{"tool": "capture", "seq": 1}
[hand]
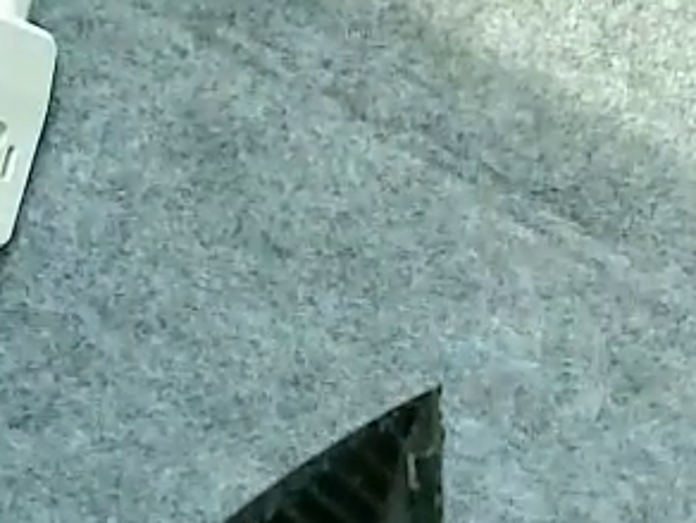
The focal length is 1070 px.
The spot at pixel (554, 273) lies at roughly 233 mm from the camera.
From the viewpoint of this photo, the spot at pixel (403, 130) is 238 mm away.
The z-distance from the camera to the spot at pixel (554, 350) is 233 mm.
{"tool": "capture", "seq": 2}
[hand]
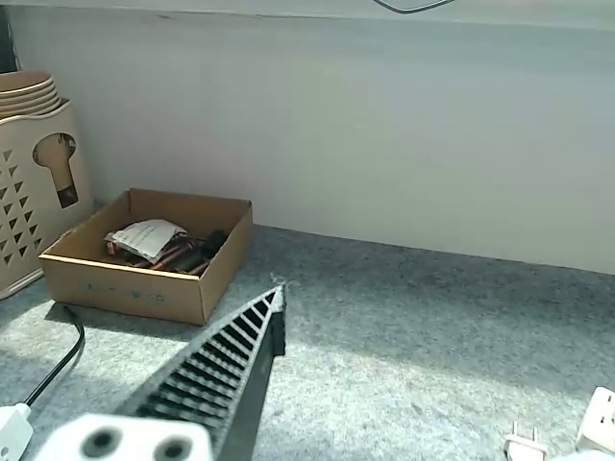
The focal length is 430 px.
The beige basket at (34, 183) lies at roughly 413 mm from the camera.
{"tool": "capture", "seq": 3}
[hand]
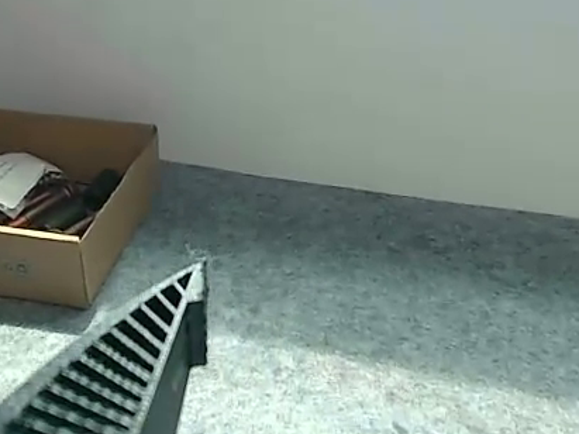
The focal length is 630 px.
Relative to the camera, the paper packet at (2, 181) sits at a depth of 423 mm.
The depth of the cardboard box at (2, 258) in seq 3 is 355 mm.
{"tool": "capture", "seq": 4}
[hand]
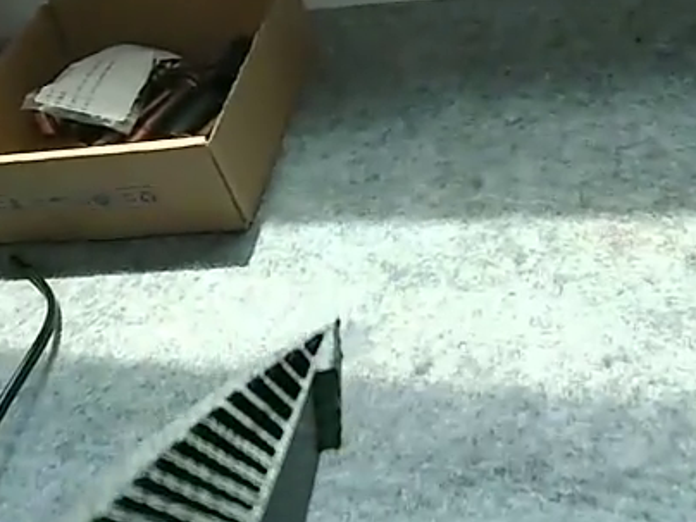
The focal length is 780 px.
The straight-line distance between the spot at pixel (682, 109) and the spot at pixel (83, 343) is 262 mm.
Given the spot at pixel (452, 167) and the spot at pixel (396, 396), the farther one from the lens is the spot at pixel (452, 167).
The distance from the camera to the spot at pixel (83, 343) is 313 mm.
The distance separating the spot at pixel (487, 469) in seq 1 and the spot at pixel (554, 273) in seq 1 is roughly 46 mm.
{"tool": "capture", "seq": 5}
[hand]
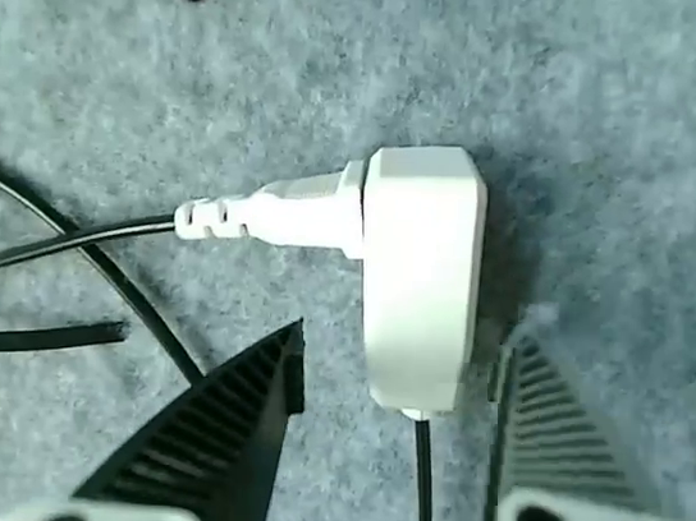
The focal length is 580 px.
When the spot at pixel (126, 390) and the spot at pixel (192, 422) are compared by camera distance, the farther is the spot at pixel (126, 390).
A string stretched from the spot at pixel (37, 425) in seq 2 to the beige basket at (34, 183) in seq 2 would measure 230 mm.
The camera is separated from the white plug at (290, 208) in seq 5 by 116 mm.
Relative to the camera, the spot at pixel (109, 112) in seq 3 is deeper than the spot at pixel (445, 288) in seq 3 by 96 mm.
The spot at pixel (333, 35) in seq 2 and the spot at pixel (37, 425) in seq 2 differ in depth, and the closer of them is the spot at pixel (37, 425) in seq 2.
